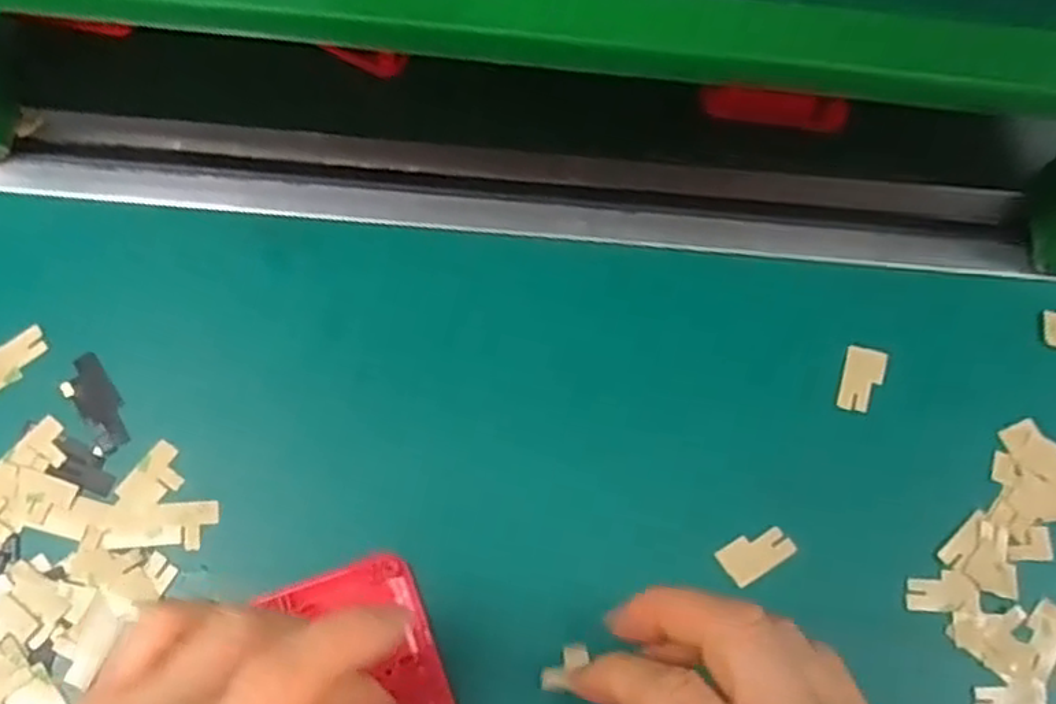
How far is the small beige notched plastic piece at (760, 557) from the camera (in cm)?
32.1
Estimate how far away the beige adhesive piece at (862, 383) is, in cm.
34.1
